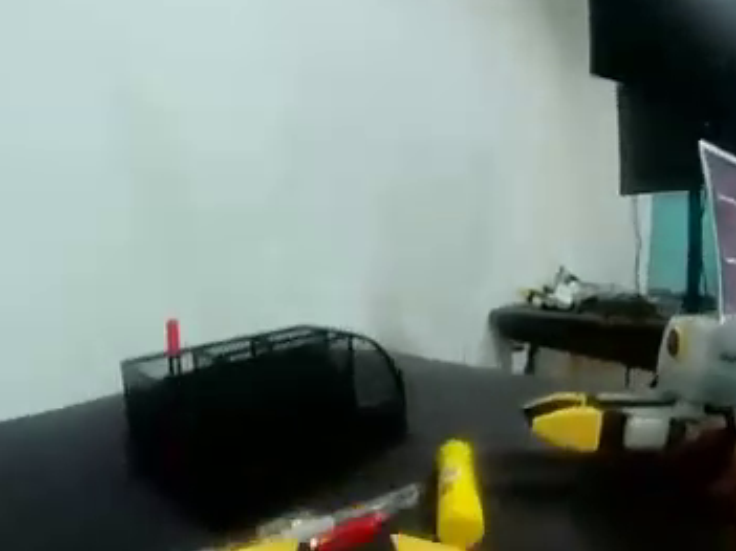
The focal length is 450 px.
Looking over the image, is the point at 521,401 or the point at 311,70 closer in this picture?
the point at 521,401

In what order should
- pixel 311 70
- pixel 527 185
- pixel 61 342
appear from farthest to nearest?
1. pixel 527 185
2. pixel 311 70
3. pixel 61 342

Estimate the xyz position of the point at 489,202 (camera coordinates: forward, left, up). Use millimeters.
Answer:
(1290, -364, 226)

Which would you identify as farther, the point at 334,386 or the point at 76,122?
the point at 76,122

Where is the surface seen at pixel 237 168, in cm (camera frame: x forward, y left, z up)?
(67.3, 20.3, 17.5)

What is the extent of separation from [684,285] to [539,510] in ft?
2.860

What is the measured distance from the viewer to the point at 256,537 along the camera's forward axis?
0.233 metres

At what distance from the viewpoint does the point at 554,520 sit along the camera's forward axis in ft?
0.829

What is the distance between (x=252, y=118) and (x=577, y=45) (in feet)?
6.809

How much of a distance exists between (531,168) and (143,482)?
1545mm

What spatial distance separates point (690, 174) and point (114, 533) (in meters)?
1.208

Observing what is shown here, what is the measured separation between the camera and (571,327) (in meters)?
1.194

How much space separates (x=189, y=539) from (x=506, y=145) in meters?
1.406

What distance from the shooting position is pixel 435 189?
1075 mm

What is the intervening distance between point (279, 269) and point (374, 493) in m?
0.499

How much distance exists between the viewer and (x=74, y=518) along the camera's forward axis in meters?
0.227

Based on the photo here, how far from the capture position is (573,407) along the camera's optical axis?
271mm

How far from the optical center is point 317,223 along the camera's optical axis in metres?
0.801

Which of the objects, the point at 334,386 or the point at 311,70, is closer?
the point at 334,386

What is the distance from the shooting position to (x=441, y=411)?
47.9 cm

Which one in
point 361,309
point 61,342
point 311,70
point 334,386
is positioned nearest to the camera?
point 334,386

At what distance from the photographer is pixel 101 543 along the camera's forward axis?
0.206 m

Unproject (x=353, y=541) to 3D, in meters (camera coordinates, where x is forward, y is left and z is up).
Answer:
(0.236, 0.007, -0.162)
